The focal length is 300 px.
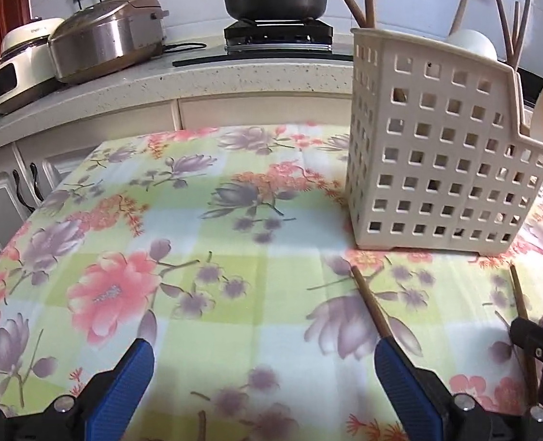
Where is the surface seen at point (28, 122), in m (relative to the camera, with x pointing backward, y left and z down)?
(-0.391, 0.438, -0.201)

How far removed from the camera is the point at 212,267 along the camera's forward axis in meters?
0.20

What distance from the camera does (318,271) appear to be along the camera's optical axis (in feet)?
0.64

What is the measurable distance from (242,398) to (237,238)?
123 millimetres

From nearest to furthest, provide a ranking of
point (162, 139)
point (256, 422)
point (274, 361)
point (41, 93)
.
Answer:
point (256, 422) → point (274, 361) → point (162, 139) → point (41, 93)

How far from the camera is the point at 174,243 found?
8.81 inches

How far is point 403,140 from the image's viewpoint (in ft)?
0.51

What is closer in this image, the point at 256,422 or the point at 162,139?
the point at 256,422

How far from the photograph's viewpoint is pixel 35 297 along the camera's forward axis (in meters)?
0.18

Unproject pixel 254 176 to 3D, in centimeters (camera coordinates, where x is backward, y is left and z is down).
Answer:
(-30.2, 1.7, -4.5)

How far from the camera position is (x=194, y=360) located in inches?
5.70

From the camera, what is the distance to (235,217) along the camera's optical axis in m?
0.25

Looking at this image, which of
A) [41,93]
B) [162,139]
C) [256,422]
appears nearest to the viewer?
[256,422]

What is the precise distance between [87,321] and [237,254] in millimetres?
117

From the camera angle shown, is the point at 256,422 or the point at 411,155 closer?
the point at 256,422

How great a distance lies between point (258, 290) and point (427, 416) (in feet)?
0.44

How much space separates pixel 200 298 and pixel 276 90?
0.992 ft

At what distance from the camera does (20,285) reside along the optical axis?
0.621 feet

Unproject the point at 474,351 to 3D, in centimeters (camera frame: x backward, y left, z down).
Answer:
(-13.8, -12.6, 7.4)

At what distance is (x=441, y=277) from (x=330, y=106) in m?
0.29

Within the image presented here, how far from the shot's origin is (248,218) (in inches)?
9.64

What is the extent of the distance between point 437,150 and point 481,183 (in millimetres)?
44

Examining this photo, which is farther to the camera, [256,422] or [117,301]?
[117,301]
